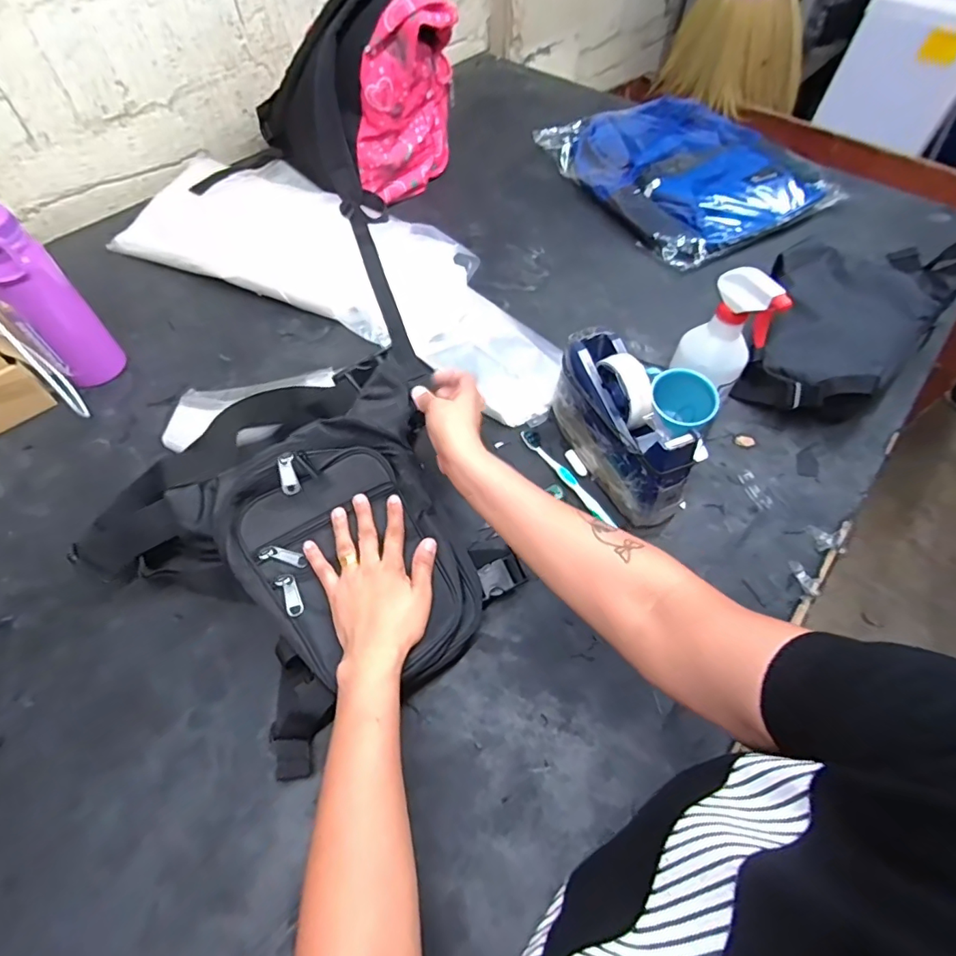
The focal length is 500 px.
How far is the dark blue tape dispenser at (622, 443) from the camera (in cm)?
56.4
